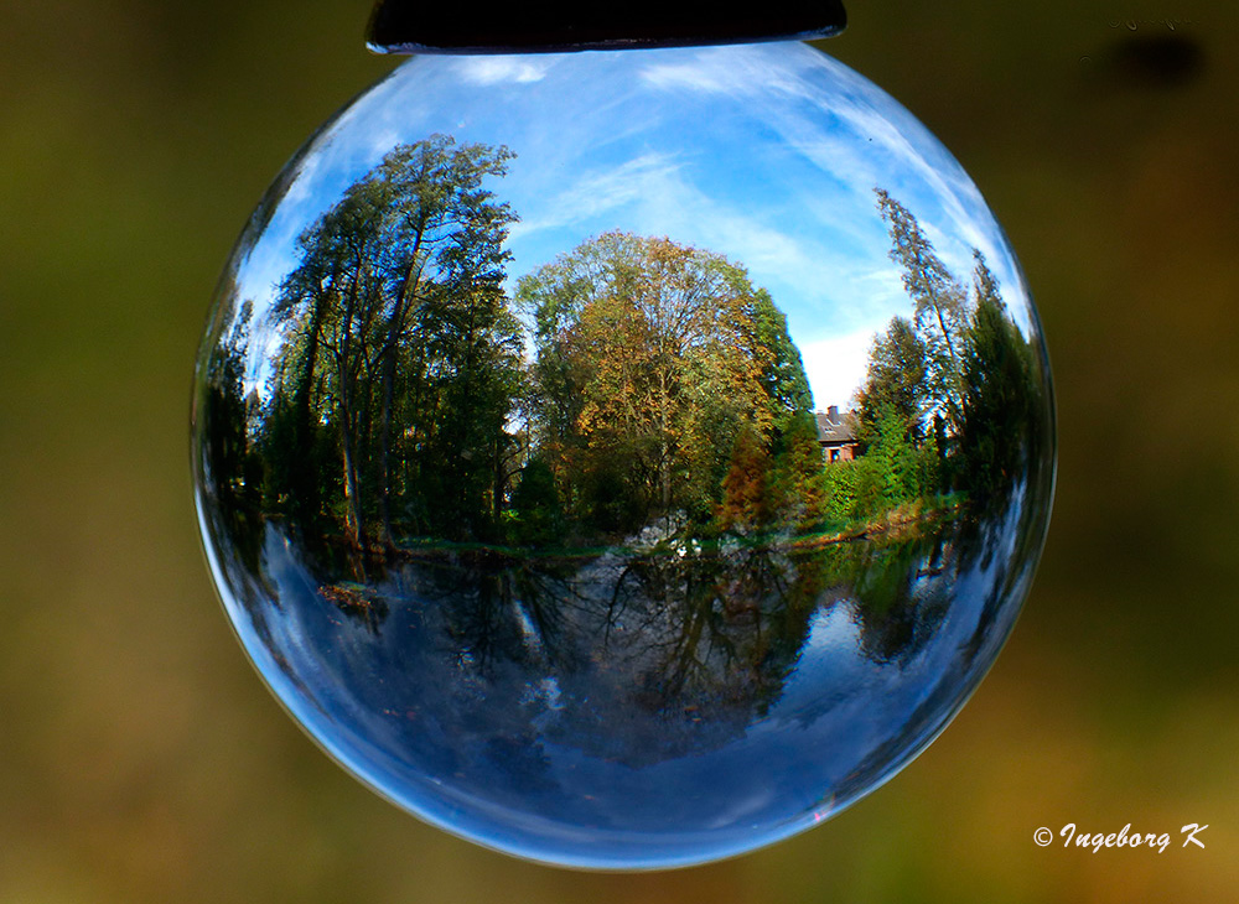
> check: width of the glass ball located at (626,446) < 4 cm? (yes/no)
no
